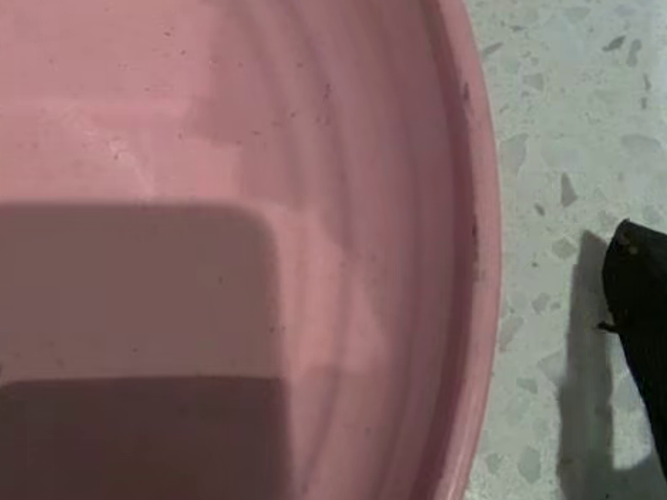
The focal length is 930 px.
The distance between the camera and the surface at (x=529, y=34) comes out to 15 centimetres.
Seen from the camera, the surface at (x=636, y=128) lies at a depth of 14 centimetres.
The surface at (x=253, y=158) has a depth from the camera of 13 centimetres.
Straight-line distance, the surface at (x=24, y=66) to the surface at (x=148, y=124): 2 centimetres.
